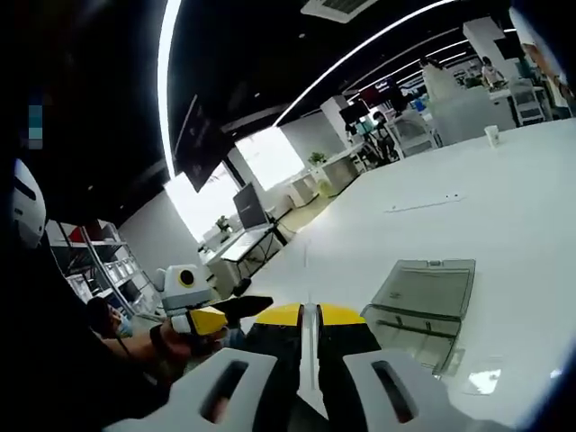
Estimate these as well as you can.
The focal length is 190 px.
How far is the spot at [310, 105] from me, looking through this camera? 5.55 meters.
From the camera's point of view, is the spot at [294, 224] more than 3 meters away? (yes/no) Yes.
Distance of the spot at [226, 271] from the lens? 1.99 meters.
